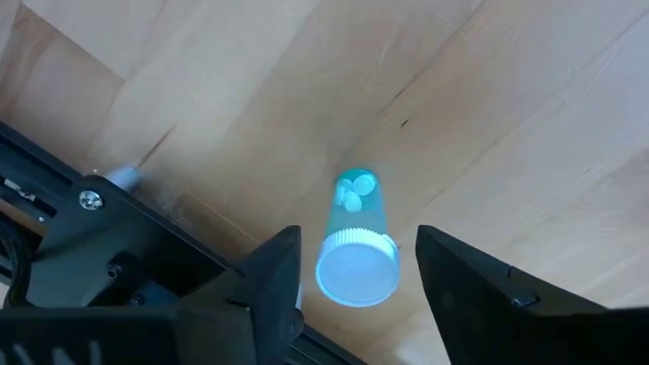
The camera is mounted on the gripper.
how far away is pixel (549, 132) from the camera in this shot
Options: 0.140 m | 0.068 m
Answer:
0.140 m
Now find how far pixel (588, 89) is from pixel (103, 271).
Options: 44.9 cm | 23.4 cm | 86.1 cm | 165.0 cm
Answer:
23.4 cm
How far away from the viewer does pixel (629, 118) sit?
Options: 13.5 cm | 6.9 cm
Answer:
13.5 cm
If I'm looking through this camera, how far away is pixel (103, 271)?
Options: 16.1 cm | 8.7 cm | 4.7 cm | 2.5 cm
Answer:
16.1 cm
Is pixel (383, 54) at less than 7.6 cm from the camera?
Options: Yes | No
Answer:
No
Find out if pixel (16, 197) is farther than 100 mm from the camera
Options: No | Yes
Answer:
Yes
